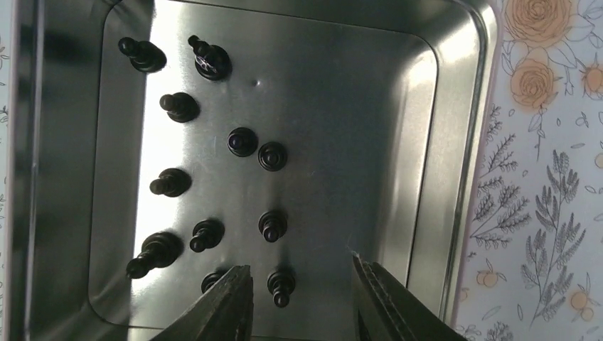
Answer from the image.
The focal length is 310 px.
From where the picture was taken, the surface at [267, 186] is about 17.0 centimetres away.
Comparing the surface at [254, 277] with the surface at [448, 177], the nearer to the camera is the surface at [448, 177].
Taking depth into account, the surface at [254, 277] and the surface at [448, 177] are 11.7 centimetres apart.
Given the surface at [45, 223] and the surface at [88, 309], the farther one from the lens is the surface at [88, 309].
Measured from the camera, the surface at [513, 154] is 18.0 centimetres away.
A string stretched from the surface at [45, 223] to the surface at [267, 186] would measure 10.1 centimetres.
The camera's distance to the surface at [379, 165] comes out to 17.2 centimetres.
